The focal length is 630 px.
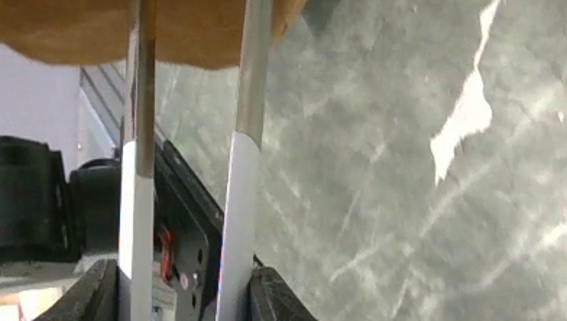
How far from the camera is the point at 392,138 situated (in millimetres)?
237

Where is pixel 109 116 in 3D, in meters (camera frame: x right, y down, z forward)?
(-0.171, -0.043, 0.602)

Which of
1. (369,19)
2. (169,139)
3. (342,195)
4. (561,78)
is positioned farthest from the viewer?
(169,139)

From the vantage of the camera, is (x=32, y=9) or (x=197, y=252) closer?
(x=32, y=9)

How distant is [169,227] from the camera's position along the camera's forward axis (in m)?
0.425

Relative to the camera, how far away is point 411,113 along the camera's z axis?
0.227 m

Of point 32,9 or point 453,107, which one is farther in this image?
point 32,9

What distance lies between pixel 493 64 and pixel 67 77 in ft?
1.895

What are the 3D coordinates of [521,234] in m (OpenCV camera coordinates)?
(0.068, 0.022, 0.188)

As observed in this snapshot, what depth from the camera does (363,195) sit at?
254 mm

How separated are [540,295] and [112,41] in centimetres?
19.1

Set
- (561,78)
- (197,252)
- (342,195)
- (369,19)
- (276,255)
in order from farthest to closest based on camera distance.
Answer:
(197,252) → (276,255) → (342,195) → (369,19) → (561,78)

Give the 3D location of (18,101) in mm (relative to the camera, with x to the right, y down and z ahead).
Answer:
(-291, -64, 663)

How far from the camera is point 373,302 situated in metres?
0.251

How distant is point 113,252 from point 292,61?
20.2 centimetres

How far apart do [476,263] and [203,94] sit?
0.232 metres

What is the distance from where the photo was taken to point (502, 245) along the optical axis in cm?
19.4

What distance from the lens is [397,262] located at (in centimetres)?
23.8

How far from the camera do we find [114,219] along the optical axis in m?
0.413

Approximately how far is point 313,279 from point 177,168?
175 mm

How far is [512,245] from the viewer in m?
0.191
